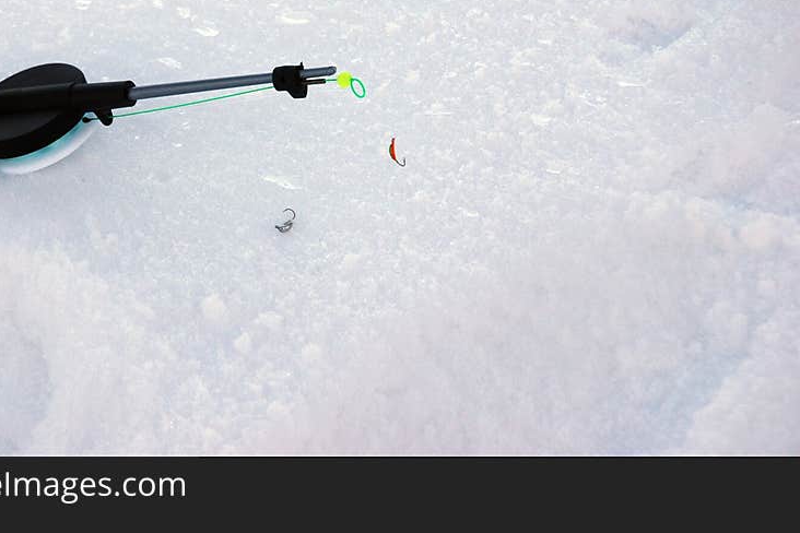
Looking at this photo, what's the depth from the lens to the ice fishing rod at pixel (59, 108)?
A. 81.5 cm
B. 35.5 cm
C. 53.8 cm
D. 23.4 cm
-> A
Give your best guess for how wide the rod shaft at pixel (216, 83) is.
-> 0.5 cm.
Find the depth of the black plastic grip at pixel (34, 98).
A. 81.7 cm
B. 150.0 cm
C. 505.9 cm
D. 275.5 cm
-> A
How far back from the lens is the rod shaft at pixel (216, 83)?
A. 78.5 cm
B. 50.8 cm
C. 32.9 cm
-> A
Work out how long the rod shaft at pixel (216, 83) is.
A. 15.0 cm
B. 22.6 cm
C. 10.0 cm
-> C
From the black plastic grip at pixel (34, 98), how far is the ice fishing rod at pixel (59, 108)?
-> 1.4 cm.
